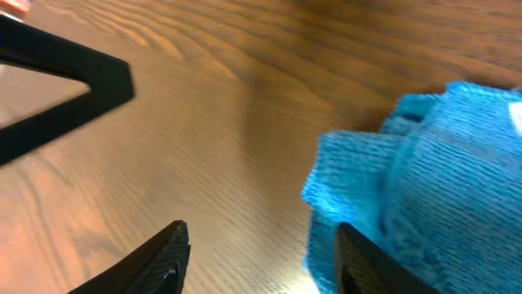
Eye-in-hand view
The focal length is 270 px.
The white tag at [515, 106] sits 11 centimeters from the gripper's fingertips.
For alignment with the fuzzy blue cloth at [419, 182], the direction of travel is right.
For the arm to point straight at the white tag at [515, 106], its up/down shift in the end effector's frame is 4 centimeters up.
